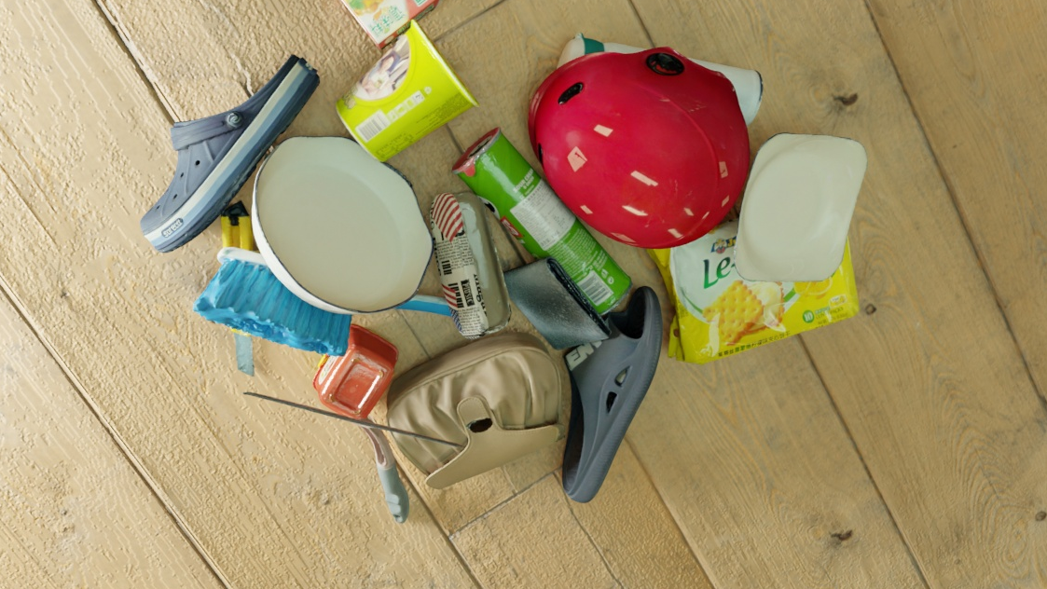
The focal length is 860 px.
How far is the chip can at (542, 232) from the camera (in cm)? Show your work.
Opposite edges: (471, 145), (619, 305)
True size across the view ≈ 24.4 cm
Size in pixels = √((619 - 471)² + (305 - 145)²) = 218 px
Depth = focal length × true size / size in pixels = 860 × 24.4 / 218 = 96.3 cm
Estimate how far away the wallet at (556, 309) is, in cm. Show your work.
Opposite edges: (522, 265), (586, 344)
True size across the view ≈ 11.5 cm
Size in pixels = √((586 - 522)² + (344 - 265)²) = 102 px
Depth = focal length × true size / size in pixels = 860 × 11.5 / 102 = 97.0 cm
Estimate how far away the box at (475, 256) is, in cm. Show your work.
Opposite edges: (448, 192), (486, 335)
True size across the view ≈ 16.2 cm
Size in pixels = √((486 - 448)² + (335 - 192)²) = 148 px
Depth = focal length × true size / size in pixels = 860 × 16.2 / 148 = 94.1 cm
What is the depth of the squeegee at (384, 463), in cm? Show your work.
Opposite edges: (244, 393), (461, 446)
True size across the view ≈ 24.8 cm
Size in pixels = √((461 - 244)² + (446 - 393)²) = 223 px
Depth = focal length × true size / size in pixels = 860 × 24.8 / 223 = 95.6 cm
